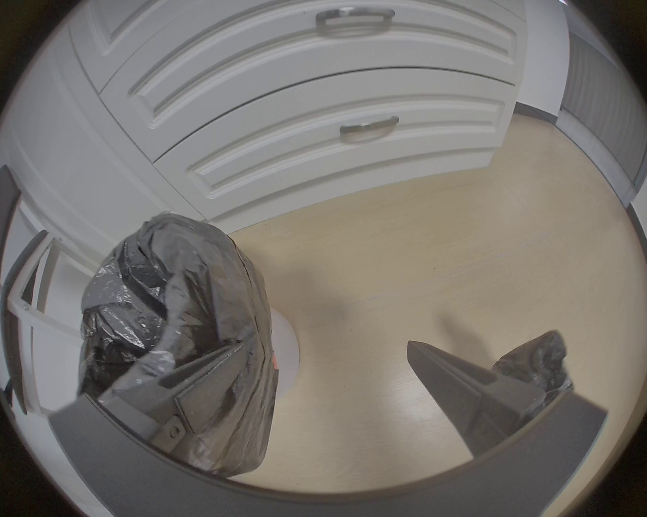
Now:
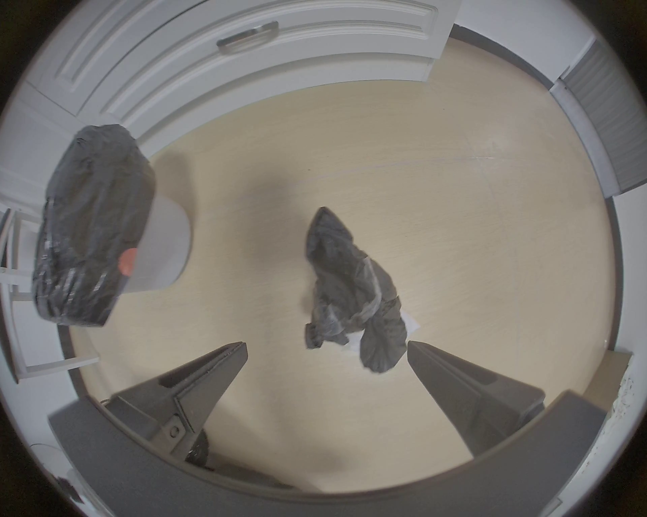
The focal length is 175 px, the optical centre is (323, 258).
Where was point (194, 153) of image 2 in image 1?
[301, 238]
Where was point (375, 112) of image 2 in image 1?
[469, 203]
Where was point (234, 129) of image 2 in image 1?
[345, 218]
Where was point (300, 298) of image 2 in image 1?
hidden
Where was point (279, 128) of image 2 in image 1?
[396, 221]
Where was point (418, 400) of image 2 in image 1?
out of view
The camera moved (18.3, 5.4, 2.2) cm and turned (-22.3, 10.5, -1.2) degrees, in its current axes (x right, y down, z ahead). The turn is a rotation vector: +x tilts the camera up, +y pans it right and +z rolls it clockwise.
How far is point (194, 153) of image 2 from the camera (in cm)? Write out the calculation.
Same point in image 1: (301, 238)
Lens distortion: too large to triangulate
Depth ≈ 30.3 cm
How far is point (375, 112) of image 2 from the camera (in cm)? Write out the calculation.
Same point in image 1: (469, 203)
Lens distortion: too large to triangulate
Depth ≈ 28.9 cm
